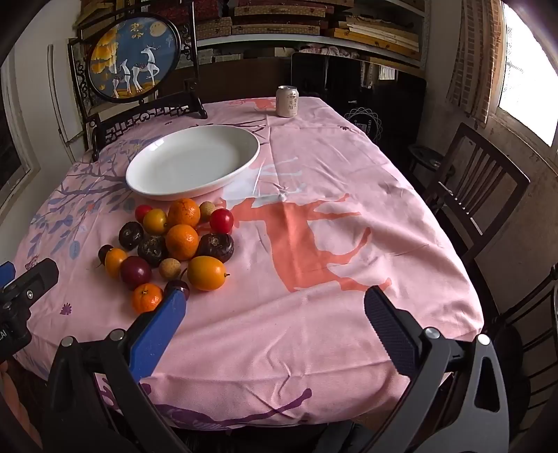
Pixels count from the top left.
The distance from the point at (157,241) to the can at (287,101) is 50 centimetres.
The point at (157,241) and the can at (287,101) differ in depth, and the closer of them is the point at (157,241).
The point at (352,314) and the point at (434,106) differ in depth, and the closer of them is the point at (352,314).
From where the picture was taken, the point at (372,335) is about 17 centimetres away.
